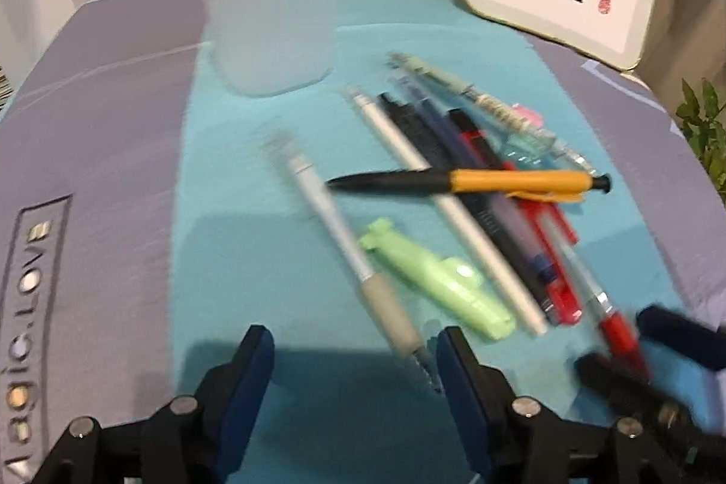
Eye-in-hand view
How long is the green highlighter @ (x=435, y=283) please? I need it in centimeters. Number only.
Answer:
7.0
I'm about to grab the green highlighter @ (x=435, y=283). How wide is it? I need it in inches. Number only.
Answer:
0.7
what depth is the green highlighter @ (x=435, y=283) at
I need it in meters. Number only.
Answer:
0.130
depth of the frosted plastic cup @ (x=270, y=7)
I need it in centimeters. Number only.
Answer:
14.0
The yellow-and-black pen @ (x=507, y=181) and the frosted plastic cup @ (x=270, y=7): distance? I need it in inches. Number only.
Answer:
5.2
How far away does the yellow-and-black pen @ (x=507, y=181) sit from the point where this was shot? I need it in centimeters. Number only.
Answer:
14.6
